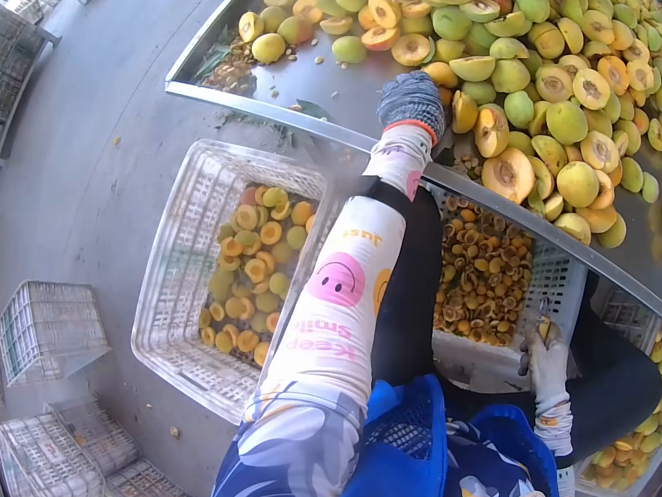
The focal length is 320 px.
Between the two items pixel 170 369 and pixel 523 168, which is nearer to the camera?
pixel 523 168

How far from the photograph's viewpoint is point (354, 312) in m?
0.240

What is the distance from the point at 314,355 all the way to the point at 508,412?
0.308 metres

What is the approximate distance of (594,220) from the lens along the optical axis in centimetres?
31.6

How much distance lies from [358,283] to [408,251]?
161 millimetres

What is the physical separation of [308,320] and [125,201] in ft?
3.747

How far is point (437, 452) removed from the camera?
21.8cm

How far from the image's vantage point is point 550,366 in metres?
0.328

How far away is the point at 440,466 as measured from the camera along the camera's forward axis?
20.4 cm

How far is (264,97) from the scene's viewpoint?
0.478 metres

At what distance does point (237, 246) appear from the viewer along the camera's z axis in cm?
82.6

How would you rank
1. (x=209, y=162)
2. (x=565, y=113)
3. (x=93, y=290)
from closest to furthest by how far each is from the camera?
(x=565, y=113) → (x=209, y=162) → (x=93, y=290)

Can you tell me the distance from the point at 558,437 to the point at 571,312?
274mm

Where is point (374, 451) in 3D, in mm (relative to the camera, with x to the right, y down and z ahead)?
(34, 159, 211)

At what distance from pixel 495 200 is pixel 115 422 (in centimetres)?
142.4

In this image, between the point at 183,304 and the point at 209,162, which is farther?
the point at 183,304

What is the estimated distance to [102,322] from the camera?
0.995 meters

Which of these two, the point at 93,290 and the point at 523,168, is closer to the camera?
the point at 523,168

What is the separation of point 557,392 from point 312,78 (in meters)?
0.596

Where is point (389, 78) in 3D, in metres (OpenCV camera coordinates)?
(0.095, -0.279, 0.462)

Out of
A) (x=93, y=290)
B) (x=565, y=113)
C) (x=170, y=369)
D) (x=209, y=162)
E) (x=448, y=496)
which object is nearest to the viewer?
(x=448, y=496)

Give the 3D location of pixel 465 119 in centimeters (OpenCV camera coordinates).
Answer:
(17.7, -17.2, 36.9)

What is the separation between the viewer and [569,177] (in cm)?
31.0
